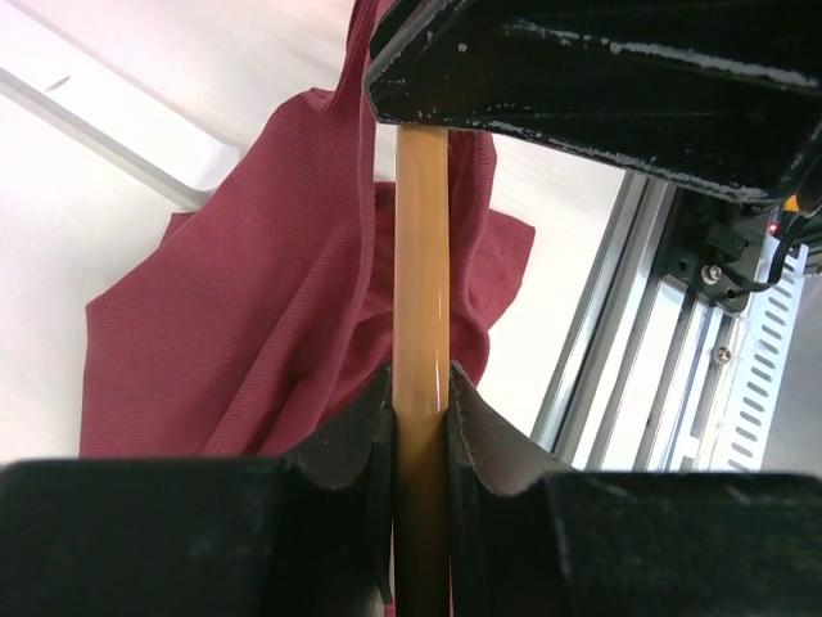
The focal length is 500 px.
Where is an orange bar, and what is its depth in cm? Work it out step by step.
Pixel: (420, 244)
Endpoints: (393, 371), (448, 371)
Apparent span = 448 - 393 = 55 px
Physical span ≈ 1.1 cm
Depth = focal length × physical span / apparent span = 500 × 1.1 / 55 = 10.0 cm
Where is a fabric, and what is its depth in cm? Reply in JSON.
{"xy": [249, 328], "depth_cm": 21.1}
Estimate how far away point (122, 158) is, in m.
0.25
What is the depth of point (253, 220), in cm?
21.1
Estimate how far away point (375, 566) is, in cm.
7.4
